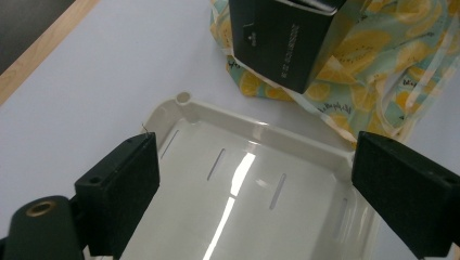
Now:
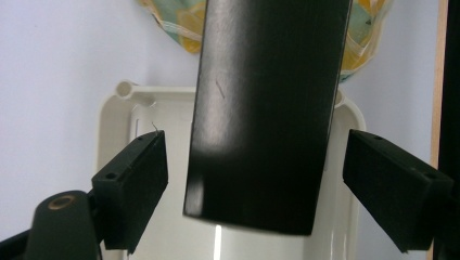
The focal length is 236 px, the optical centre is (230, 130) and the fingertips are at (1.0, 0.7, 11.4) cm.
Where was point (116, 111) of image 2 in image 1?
[167, 114]
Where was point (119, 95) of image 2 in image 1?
[177, 101]
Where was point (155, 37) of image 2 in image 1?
[222, 77]
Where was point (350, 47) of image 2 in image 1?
[384, 127]
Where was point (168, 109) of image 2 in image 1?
[206, 131]
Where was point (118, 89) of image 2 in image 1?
[179, 96]
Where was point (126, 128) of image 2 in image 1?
[165, 134]
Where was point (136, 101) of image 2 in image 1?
[185, 113]
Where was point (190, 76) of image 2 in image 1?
[236, 112]
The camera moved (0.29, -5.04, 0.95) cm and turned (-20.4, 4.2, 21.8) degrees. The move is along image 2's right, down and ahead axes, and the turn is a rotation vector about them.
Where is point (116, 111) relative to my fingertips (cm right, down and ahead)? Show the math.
Match in image 1: (167, 114)
Lens distortion: small
Corrected for the turn = (167, 114) rotated by (20.4, -4.2, -21.8) degrees = (124, 56)
Parallax in y = 56 - 111 = -55 px
Pixels from centre = 56 - 130 = -74 px
Depth = (focal length * move down - pixels from centre * move ahead) / parallax = (236 * (-5.04) - (-74) * 0.95) / (-55) = (-1189.44 - (-70.3)) / (-55) = -1119.14 / (-55) = 20.3 cm
Right of the camera = (x - centre x) * depth / focal length = (116 - 230) * 20.3 / 236 = -9.8 cm
Down from the camera = (y - centre y) * depth / focal length = (111 - 130) * 20.3 / 236 = -1.6 cm
Offset = (right, down, depth) - fingertips = (-9.8, -1.6, 20.3) - (1.0, 0.7, 11.4) = (-10.8, -2.3, 8.9) cm
Would closing now pinch that exact spot? no
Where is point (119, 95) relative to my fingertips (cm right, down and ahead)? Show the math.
Match in image 1: (177, 101)
Lens distortion: small
Corrected for the turn = (177, 101) rotated by (20.4, -4.2, -21.8) degrees = (127, 38)
Parallax in y = 38 - 95 = -57 px
Pixels from centre = 38 - 130 = -92 px
Depth = (focal length * move down - pixels from centre * move ahead) / parallax = (236 * (-5.04) - (-92) * 0.95) / (-57) = (-1189.44 - (-87.4)) / (-57) = -1102.04 / (-57) = 19.3 cm
Right of the camera = (x - centre x) * depth / focal length = (119 - 230) * 19.3 / 236 = -9.1 cm
Down from the camera = (y - centre y) * depth / focal length = (95 - 130) * 19.3 / 236 = -2.9 cm
Offset = (right, down, depth) - fingertips = (-9.1, -2.9, 19.3) - (1.0, 0.7, 11.4) = (-10.1, -3.6, 7.9) cm
Would closing now pinch that exact spot? no
